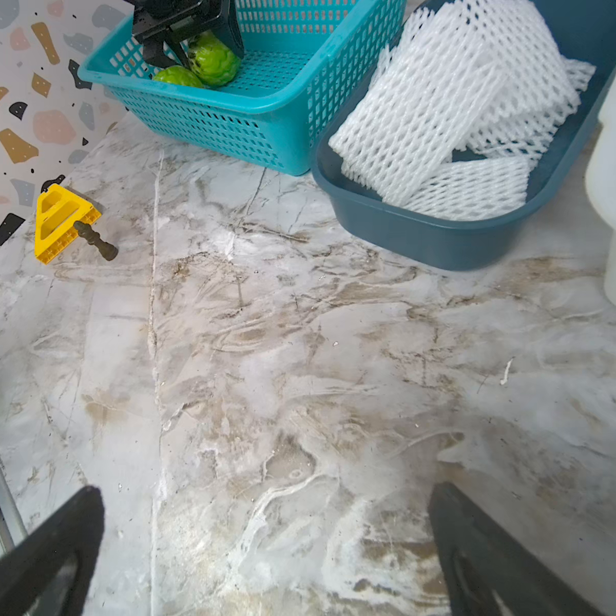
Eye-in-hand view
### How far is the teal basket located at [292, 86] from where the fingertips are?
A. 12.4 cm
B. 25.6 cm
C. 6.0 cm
B.

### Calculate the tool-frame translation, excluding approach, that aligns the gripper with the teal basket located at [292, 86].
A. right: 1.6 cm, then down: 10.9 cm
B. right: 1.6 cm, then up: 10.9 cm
B.

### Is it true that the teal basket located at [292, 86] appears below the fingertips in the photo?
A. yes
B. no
B.

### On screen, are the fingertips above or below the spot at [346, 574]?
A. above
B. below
A.

